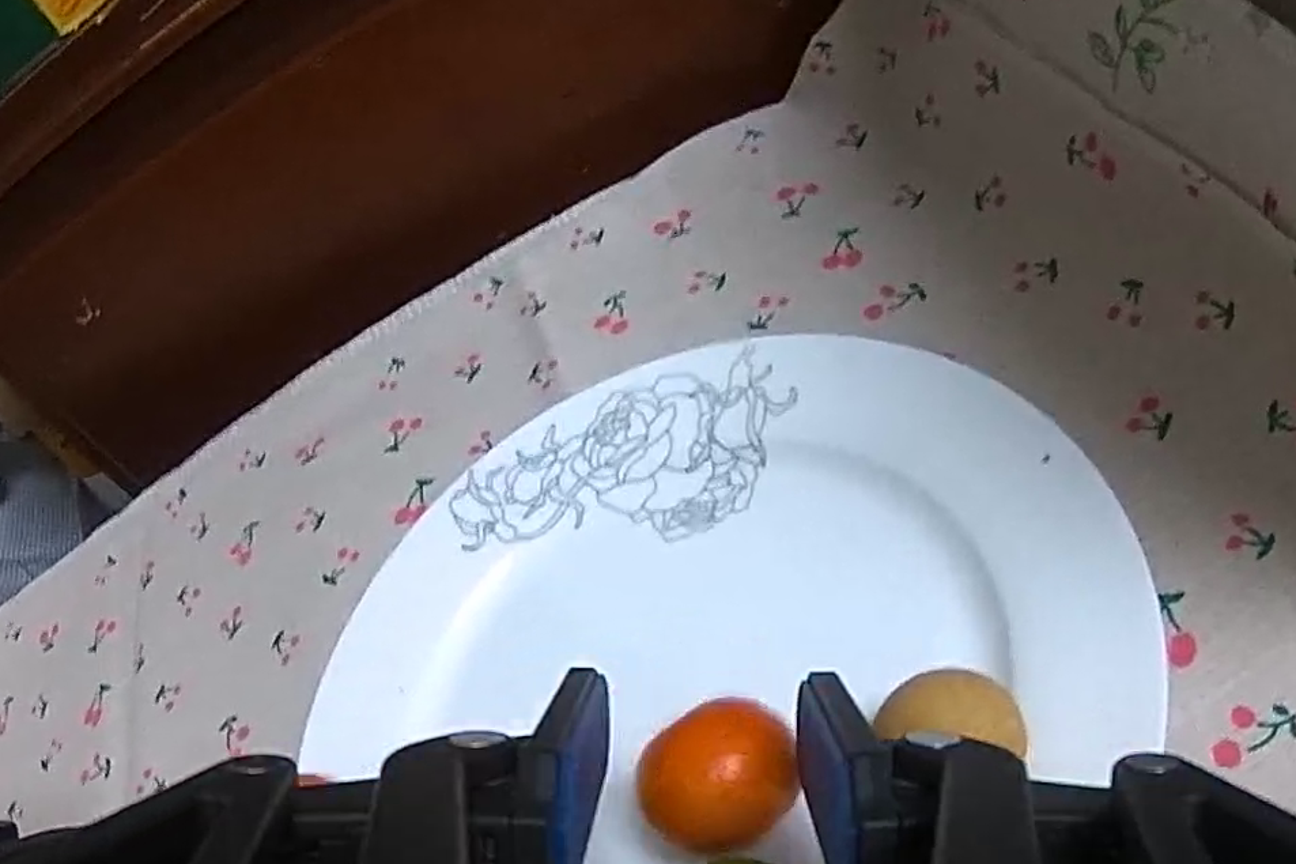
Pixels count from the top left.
<question>Does the larger orange at pixel <718, 773> stretch wider than 0.015 m? Yes or no?</question>
<answer>Yes</answer>
<question>Identify whichever of the larger orange at pixel <718, 773> and the white plate at pixel <748, 514> lies farther from the camera.</question>
<answer>white plate</answer>
<question>Based on this photo, what's the distance between the white plate at pixel <748, 514> and the small round tan fruit at pixel <952, 698> (metres)? A rough figure will do. Digits only.</question>
<answer>0.09</answer>
